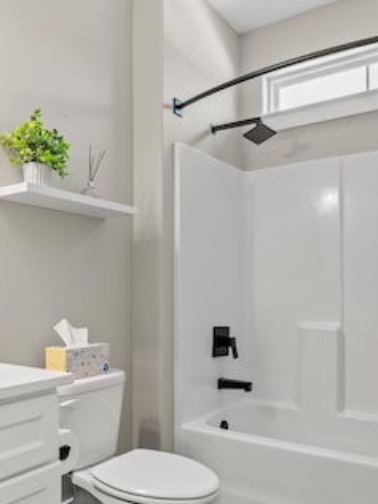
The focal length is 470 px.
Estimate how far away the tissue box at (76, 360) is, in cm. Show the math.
Edges: (44, 363), (108, 358)
True size ≈ 25.2 cm
Size in pixels = √((108 − 44)² + (363 − 358)²) = 64 px
Distance = focal length × true size / size in pixels = 470 × 25.2 / 64 = 185.1 cm
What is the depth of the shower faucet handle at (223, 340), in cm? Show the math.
Edges: (225, 326), (225, 357)
True size ≈ 17.6 cm
Size in pixels = 357 − 326 = 31 px
Distance = focal length × true size / size in pixels = 470 × 17.6 / 31 = 266.8 cm
